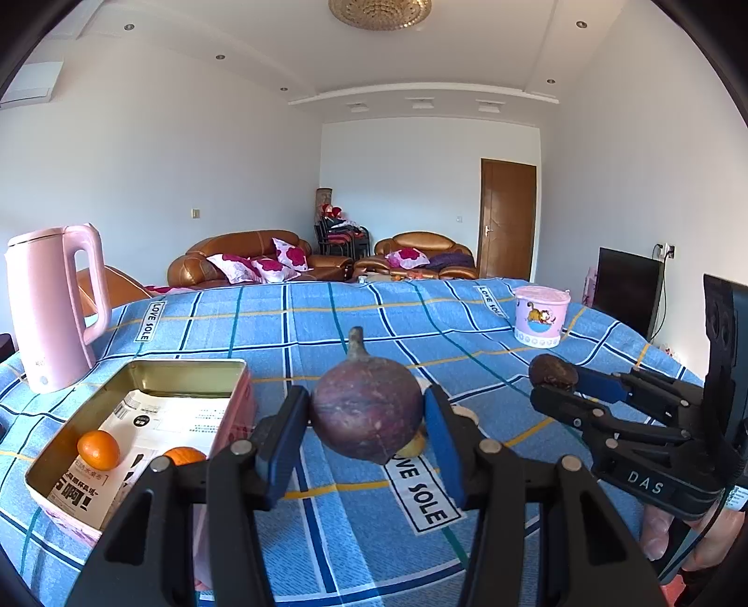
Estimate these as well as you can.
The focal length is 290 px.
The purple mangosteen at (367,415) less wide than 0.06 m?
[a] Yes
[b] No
a
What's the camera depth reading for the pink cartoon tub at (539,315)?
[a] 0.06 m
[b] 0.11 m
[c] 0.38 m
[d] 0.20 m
c
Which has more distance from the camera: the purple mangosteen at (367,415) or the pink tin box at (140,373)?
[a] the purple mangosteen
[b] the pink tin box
b
